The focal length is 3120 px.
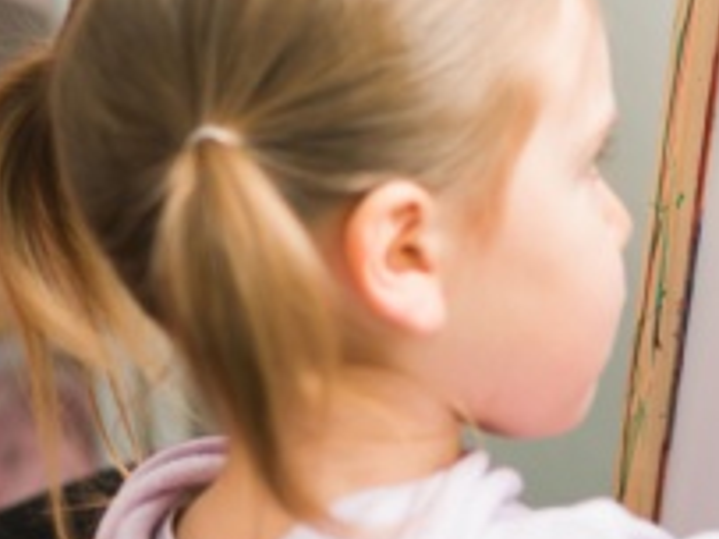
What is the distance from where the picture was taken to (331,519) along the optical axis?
0.93 m

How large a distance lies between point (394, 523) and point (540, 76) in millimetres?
139

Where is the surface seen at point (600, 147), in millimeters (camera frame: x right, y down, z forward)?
(74, -38, 960)

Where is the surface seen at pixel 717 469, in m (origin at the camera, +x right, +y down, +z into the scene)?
(0.14, 0.08, 1.20)

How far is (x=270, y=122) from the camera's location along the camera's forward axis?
884mm

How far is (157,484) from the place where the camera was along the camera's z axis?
1.01 m

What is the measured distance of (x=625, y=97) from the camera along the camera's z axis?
165 centimetres

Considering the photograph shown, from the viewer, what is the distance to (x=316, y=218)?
90cm

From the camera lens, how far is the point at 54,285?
109 cm

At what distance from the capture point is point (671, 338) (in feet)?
3.91

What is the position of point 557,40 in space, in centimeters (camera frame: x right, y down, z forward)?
(6, -7, 92)

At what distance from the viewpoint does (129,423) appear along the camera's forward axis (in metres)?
1.13

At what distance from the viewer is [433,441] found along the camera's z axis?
0.97 m
